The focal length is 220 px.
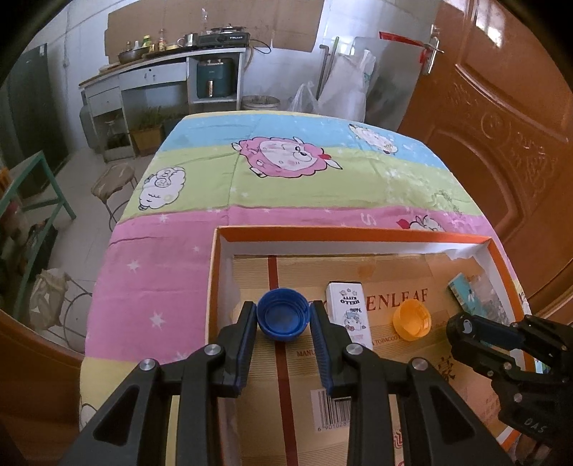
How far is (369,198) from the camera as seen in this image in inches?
8.88

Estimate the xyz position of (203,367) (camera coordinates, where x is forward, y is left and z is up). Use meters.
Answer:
(0.067, 0.029, -0.042)

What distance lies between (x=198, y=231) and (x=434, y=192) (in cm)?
32.3

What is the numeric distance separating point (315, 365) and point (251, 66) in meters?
1.85

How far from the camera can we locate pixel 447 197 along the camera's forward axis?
272mm

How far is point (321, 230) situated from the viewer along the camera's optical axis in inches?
5.71

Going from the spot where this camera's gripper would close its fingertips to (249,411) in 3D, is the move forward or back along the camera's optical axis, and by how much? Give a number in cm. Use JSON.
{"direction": "back", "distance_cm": 3.3}

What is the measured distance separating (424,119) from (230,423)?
97.8 cm

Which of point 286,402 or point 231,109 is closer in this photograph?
point 286,402

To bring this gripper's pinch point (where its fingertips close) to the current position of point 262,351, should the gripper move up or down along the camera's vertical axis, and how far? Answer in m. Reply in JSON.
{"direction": "down", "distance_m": 0.025}

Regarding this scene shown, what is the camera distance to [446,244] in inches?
6.92

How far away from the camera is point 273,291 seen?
0.12m

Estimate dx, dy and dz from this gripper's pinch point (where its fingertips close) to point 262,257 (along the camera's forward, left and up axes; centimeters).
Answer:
(3.0, 1.6, 3.0)

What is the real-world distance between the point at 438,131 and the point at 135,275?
2.985 feet

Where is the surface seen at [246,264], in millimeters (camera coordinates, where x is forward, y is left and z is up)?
(156, 28, -10)

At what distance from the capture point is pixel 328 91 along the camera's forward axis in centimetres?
107.3

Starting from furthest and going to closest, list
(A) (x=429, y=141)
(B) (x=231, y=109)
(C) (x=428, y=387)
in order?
(B) (x=231, y=109), (A) (x=429, y=141), (C) (x=428, y=387)

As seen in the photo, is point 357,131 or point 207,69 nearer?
point 357,131

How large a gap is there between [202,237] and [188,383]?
126mm

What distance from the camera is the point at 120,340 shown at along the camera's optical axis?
0.11 meters

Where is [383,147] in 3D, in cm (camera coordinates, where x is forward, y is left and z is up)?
(32.4, -17.0, 17.9)

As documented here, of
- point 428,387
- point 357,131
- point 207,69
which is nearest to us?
point 428,387

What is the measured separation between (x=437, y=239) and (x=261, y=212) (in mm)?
166

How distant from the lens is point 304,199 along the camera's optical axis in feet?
0.69

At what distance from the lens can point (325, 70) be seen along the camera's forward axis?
1273 millimetres

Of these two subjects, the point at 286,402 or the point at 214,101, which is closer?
the point at 286,402

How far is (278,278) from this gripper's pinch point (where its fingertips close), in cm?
2.8
